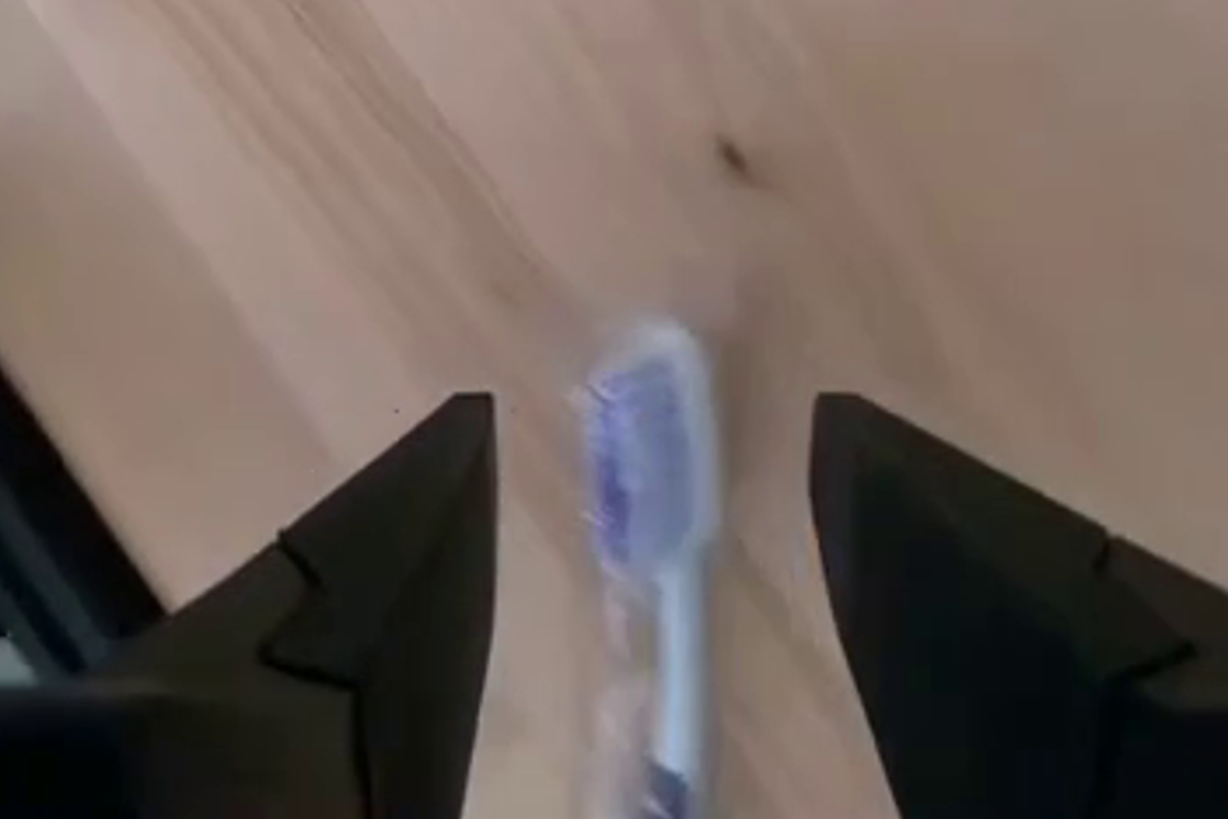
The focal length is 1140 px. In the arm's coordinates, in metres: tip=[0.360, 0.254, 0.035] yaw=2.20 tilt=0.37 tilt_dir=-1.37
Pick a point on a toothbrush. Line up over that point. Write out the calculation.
Toothbrush: pixel (648, 414)
Spot straight below the gripper: (753, 328)
Error right in the picture ≈ -0.012 m
Error up in the picture ≈ -0.011 m
Picture right, in the arm's axes = (cos(yaw), sin(yaw)) = (cos(2.20), sin(2.20)) = (-0.589, 0.808)
Picture up, in the arm's axes = (-sin(yaw), cos(yaw)) = (-0.808, -0.589)
Move = error right · picture right + error up · picture up = -0.012 · (-0.589, 0.808) + (-0.011) · (-0.808, -0.589) = (0.016, -0.003) m
New position = tip + move = (0.360, 0.254) + (0.016, -0.003) = (0.376, 0.251) m
Length of the move = √(0.016² + (-0.003)²) = 0.016 m
Lined up to begin with (within 0.02 m)? 0.016 < 0.02, so yes
